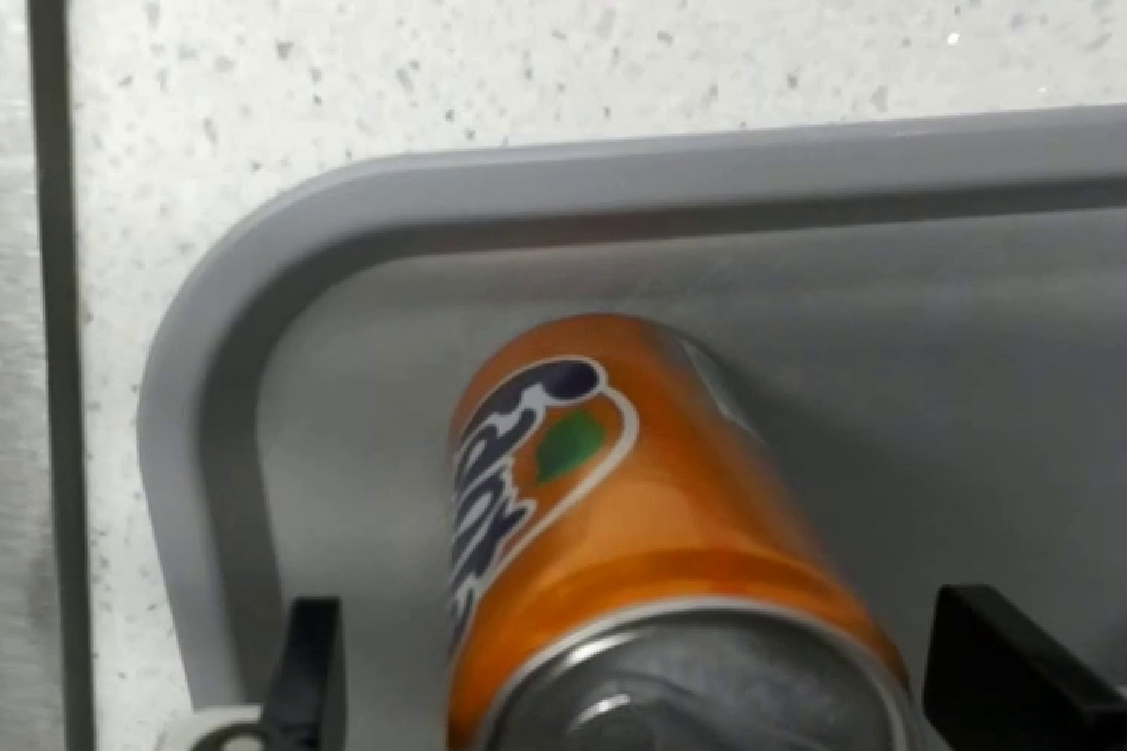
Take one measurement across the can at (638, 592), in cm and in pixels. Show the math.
Actual size ≈ 4.9 cm
Edges: (451, 606), (840, 579)
Apparent size = √((840 - 451)² + (606 - 579)²) = 390 px
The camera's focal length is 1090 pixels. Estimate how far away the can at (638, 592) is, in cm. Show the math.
Depth = focal length · actual size / apparent size = 1090 · 4.9 / 390 = 13.7 cm
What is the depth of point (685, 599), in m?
0.122
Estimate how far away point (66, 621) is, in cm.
24.2
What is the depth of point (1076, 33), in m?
0.186
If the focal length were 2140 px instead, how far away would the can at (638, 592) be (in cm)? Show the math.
Depth = focal length · actual size / apparent size = 2140 · 4.9 / 390 = 26.9 cm
